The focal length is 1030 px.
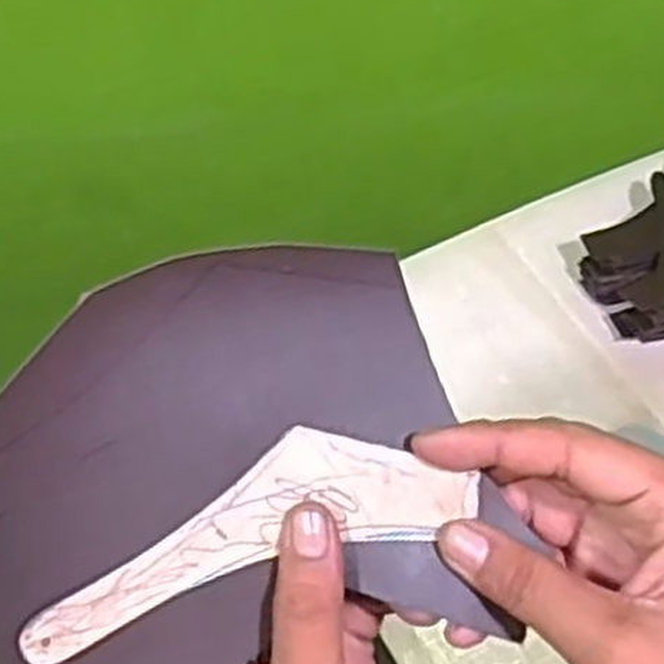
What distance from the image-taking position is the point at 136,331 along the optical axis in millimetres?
327

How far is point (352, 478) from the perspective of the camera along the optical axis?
0.347 metres

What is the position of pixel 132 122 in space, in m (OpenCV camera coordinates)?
(-0.226, -0.237, 1.139)

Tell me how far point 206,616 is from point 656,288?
60.3 cm

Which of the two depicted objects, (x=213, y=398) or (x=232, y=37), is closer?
(x=213, y=398)

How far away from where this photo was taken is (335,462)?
34.6cm

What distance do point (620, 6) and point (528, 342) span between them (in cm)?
43.9

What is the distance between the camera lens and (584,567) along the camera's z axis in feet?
1.174

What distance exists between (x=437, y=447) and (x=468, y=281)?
23.28 inches

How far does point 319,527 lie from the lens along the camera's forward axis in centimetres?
33.7

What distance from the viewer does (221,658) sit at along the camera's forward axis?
0.346m

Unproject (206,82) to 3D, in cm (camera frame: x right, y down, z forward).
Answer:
(-13.7, -27.3, 110.1)

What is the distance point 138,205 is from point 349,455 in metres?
0.944

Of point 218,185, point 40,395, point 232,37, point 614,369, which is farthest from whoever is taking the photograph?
point 218,185

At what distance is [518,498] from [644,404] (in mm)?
535

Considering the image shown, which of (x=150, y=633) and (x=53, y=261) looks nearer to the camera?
(x=150, y=633)

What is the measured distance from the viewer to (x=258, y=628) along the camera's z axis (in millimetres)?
347

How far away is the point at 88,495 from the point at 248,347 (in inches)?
2.74

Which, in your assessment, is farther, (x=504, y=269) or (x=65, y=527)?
(x=504, y=269)

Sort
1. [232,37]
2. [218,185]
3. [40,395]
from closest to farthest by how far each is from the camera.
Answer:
[40,395] → [232,37] → [218,185]

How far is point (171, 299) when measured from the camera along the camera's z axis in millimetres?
328

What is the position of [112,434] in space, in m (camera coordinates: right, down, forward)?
(-0.070, 0.033, 0.328)

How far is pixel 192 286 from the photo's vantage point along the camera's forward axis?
1.081ft
